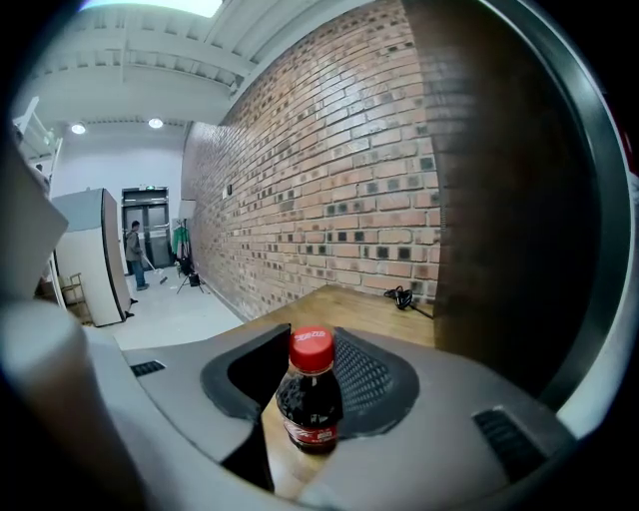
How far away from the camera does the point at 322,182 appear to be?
0.657 metres

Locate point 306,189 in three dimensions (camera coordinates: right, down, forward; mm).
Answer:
(-59, -317, 725)

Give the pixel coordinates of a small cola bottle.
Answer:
(311, 400)

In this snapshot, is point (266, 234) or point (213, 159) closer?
point (266, 234)

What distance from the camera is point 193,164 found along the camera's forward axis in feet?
8.529

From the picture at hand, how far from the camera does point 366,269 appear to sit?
595 mm

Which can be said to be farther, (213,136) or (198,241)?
(198,241)

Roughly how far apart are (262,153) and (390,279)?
110.6 centimetres

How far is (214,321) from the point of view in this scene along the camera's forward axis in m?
1.553

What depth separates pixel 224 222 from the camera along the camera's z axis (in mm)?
1478

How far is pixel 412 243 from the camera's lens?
0.473m

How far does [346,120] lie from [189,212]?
304.8 cm

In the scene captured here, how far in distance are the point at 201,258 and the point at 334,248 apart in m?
3.121

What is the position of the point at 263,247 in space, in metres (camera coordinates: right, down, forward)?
(-0.391, -0.035, 1.042)

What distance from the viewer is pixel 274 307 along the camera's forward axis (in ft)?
3.540

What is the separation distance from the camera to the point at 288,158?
76.7 centimetres

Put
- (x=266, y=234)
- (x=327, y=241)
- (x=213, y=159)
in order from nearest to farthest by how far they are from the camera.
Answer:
(x=327, y=241)
(x=266, y=234)
(x=213, y=159)

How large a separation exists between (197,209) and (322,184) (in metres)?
2.969
